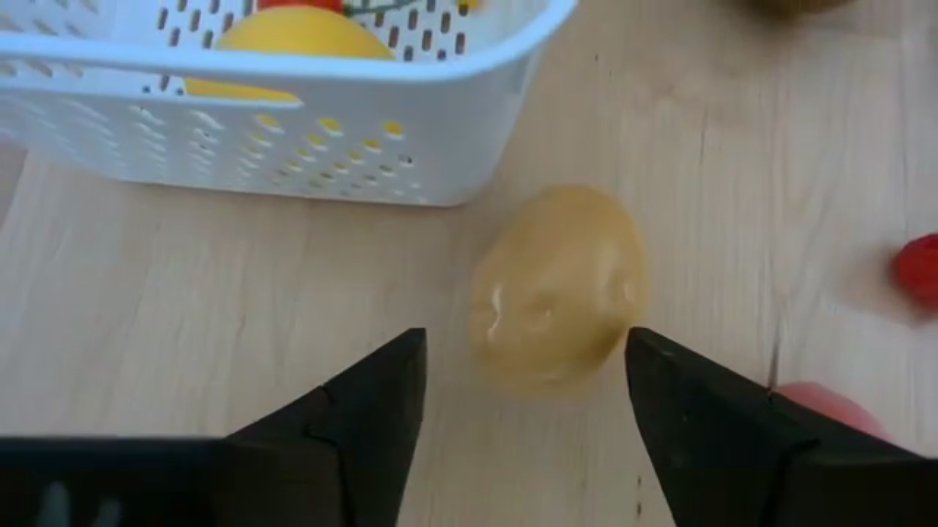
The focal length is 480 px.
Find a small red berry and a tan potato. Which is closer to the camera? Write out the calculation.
Small red berry: at (916, 258), depth ≈ 13.6 cm
Tan potato: at (559, 280), depth ≈ 11.0 cm
Comparison: 11.0 < 13.6
Answer: tan potato
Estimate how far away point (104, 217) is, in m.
0.141
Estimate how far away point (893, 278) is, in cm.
14.3
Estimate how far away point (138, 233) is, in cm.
14.0
